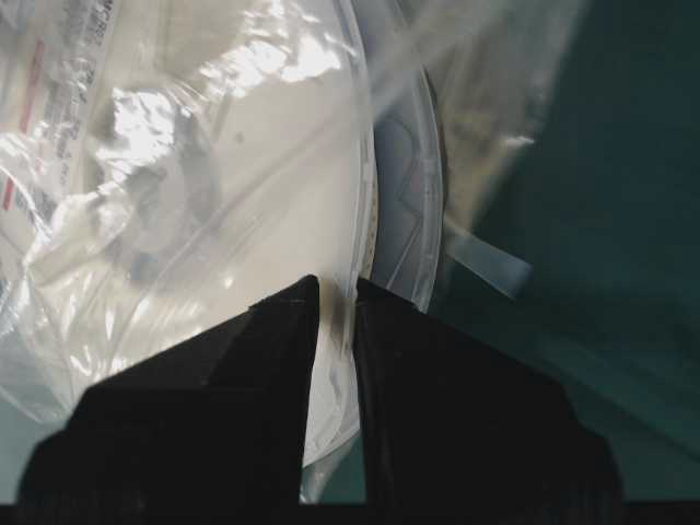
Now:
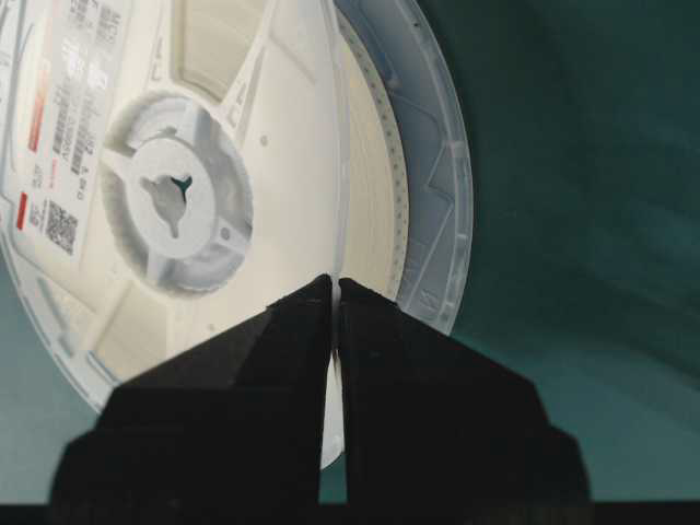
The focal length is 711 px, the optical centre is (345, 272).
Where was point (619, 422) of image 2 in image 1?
out of view
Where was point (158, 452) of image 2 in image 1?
on the gripper
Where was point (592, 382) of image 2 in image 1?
out of view
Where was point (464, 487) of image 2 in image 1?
on the gripper
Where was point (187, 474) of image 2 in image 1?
on the gripper
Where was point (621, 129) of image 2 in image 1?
out of view
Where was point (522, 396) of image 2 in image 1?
on the gripper
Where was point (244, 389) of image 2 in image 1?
on the gripper
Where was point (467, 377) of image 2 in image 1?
on the gripper
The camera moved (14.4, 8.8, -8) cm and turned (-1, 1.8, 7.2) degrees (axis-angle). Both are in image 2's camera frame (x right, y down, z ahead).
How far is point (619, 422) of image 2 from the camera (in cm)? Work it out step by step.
In image 1: out of view, so can't triangulate
Depth by eye ~ 16.0 cm
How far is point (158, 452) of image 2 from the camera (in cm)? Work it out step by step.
In image 1: it moves with the camera, so can't triangulate
Depth by eye ~ 7.9 cm
